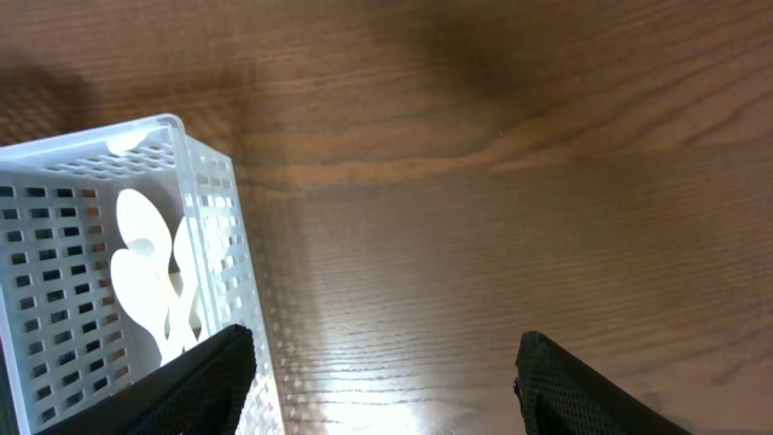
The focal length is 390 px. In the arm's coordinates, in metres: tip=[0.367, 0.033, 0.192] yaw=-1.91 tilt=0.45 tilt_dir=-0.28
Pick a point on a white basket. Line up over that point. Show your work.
White basket: at (79, 351)
Where the gripper would land: (391, 267)
Offset right in the image ≈ -0.207 m
Offset up in the image ≈ -0.054 m
Image right, in the arm's axes = (cos(yaw), sin(yaw)) = (cos(-1.91), sin(-1.91)) = (-0.333, -0.943)
Image up, in the arm's axes = (-sin(yaw), cos(yaw)) = (0.943, -0.333)
Move = offset right × image right + offset up × image up = -0.207 × (-0.333, -0.943) + (-0.054) × (0.943, -0.333) = (0.018, 0.213) m
Goal = tip + move = (0.367, 0.033) + (0.018, 0.213) = (0.385, 0.246) m
Length of the move = √(0.018² + 0.213²) = 0.214 m
Lined up before moving (within 0.02 m)? 0.214 ≥ 0.02, so no
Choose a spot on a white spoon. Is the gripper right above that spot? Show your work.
White spoon: at (133, 276)
Where the gripper would land: (391, 267)
Offset right in the image ≈ -0.192 m
Offset up in the image ≈ -0.007 m
Image right, in the arm's axes = (cos(yaw), sin(yaw)) = (cos(-1.91), sin(-1.91)) = (-0.333, -0.943)
Image up, in the arm's axes = (-sin(yaw), cos(yaw)) = (0.943, -0.333)
Move = offset right × image right + offset up × image up = -0.192 × (-0.333, -0.943) + (-0.007) × (0.943, -0.333) = (0.057, 0.183) m
Goal = tip + move = (0.367, 0.033) + (0.057, 0.183) = (0.424, 0.216) m
Length of the move = √(0.057² + 0.183²) = 0.192 m
Lined up (within 0.02 m)? 0.192 ≥ 0.02, so no
